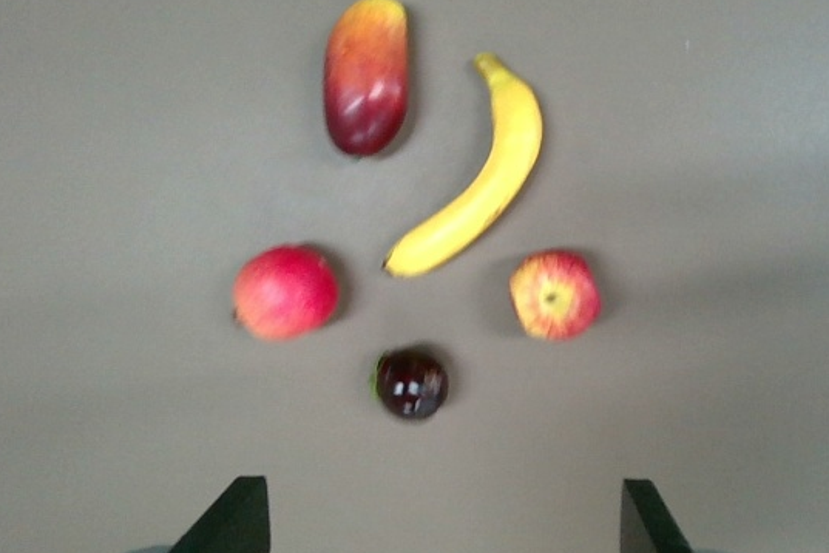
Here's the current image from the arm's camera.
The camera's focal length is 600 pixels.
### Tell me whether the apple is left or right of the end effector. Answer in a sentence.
For alignment with the apple, the direction of travel is right.

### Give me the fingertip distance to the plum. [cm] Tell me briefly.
Distance from the fingertips to the plum: 31.3 cm.

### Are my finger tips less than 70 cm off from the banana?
yes

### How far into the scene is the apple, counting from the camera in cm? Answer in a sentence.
The range from the camera to the apple is 44.6 cm.

